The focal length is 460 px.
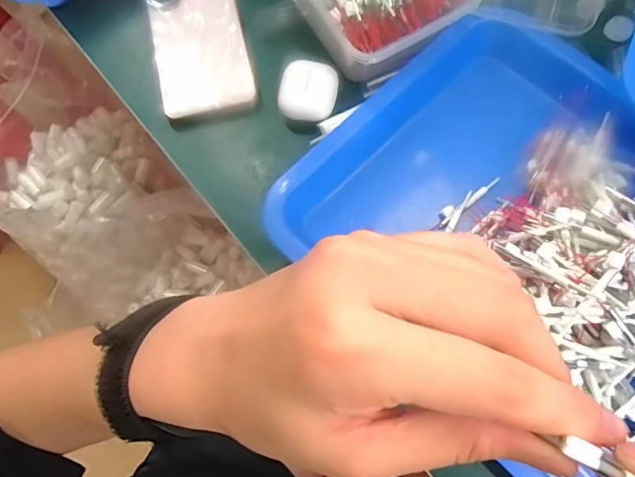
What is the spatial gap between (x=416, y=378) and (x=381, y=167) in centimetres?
26.5

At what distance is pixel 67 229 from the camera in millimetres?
735

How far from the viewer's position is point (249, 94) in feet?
1.26

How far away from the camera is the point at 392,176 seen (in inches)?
13.95

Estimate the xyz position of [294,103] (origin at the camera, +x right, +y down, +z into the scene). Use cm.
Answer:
(-1.7, -10.4, 35.8)

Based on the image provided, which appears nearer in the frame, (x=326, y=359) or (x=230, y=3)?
(x=326, y=359)

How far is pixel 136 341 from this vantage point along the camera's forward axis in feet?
0.58

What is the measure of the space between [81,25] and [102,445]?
14.74 inches

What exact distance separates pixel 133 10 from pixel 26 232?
0.45 metres

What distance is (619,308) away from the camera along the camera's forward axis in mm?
255

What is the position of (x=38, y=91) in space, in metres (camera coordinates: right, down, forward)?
(-0.508, -0.269, 0.867)

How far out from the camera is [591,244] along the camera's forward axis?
27.3cm

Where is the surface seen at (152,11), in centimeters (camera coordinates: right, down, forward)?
(-14.6, -20.2, 41.8)

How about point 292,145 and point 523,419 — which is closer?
point 523,419

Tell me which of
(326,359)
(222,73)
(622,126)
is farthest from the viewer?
(222,73)

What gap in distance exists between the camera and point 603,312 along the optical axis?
0.26 m

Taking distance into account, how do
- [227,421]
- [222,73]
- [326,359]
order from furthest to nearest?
[222,73] > [227,421] > [326,359]

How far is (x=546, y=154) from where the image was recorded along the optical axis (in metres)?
0.34

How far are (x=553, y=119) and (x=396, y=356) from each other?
1.054 ft

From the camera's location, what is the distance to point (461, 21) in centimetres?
35.3

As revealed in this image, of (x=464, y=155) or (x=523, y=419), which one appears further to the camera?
(x=464, y=155)

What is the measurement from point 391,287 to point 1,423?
0.21m

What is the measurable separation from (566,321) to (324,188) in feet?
0.59
